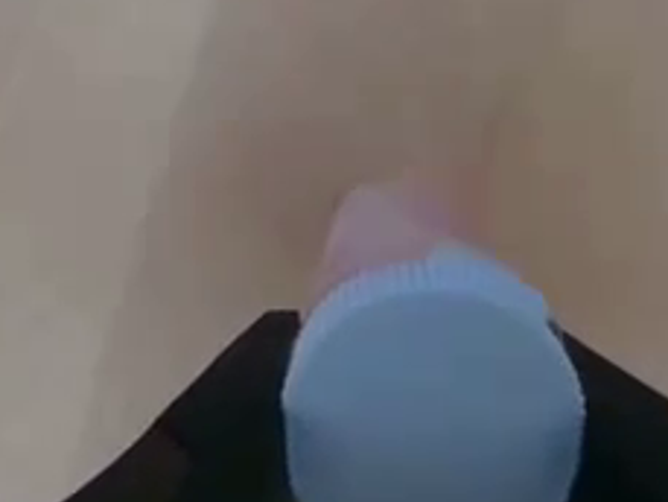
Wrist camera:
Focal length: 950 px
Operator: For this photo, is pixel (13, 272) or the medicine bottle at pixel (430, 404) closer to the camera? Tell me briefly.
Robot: That's the medicine bottle at pixel (430, 404).
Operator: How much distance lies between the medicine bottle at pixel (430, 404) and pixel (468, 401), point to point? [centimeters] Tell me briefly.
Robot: My estimate is 0.3 cm.
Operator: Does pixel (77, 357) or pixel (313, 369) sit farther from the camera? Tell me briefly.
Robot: Pixel (77, 357) is more distant.
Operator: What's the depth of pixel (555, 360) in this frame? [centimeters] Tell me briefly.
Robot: Close to 8.2 cm.
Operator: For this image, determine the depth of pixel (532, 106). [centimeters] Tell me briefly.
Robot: Looks like 14.9 cm.
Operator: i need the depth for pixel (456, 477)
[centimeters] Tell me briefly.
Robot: It's 8.4 cm away.
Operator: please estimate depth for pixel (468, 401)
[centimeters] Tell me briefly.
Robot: Depth: 8.3 cm.
